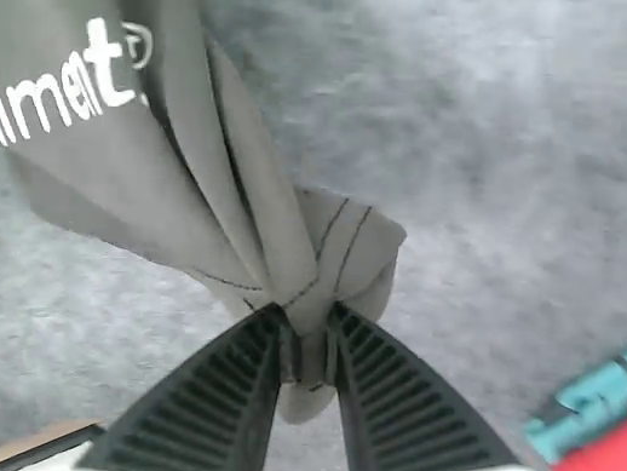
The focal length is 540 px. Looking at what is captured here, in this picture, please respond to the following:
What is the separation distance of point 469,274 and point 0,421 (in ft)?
0.766

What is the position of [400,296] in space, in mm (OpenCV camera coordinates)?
(41, 29, 258)

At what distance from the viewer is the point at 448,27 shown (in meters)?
0.220

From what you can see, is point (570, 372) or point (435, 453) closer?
point (435, 453)

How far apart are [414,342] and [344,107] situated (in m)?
0.118

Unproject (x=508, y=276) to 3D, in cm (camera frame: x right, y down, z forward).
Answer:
(9.3, 2.0, 25.6)

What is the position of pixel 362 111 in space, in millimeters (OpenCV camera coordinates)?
(21, -53, 230)

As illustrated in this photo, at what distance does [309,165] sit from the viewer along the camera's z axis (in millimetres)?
237

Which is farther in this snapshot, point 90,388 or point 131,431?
point 90,388

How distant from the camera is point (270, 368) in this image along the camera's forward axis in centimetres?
11.3

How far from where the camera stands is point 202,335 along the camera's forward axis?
0.857 feet

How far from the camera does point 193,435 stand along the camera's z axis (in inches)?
3.50

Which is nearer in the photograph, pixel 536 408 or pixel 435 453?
pixel 435 453

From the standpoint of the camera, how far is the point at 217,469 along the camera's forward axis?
3.27 inches

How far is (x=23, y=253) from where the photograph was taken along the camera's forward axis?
24.7cm

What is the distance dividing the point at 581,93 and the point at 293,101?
12.5 cm

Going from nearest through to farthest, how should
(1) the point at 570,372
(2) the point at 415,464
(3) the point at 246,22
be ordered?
(2) the point at 415,464
(3) the point at 246,22
(1) the point at 570,372

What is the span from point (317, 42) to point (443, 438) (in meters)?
0.175

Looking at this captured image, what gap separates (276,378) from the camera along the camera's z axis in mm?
118

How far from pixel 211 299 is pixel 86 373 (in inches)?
2.72

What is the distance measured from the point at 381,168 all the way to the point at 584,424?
160 mm

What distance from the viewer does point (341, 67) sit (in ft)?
0.735

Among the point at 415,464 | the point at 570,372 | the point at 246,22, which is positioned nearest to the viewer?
the point at 415,464
